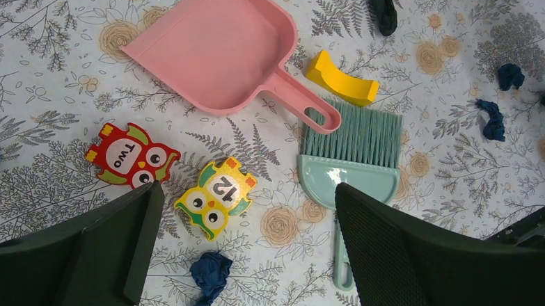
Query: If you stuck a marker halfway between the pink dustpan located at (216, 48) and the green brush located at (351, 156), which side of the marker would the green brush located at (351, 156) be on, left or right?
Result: Right.
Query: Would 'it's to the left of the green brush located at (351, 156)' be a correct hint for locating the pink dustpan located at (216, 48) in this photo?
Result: Yes.
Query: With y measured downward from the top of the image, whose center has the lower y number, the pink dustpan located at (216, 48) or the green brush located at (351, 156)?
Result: The pink dustpan.
